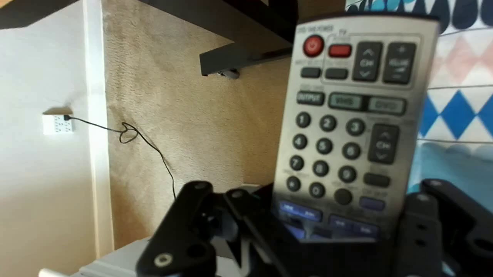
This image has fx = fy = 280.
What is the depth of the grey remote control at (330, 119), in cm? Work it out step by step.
Actual size ≈ 4.7 cm
Edges: (284, 113), (417, 132)
Size in the image = √((417 - 284)² + (132 - 113)²) = 134 px
Distance = focal length · actual size / size in the image = 280 · 4.7 / 134 = 9.8 cm
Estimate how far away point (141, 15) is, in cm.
126.6
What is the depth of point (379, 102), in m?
0.094
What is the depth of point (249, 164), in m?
1.071
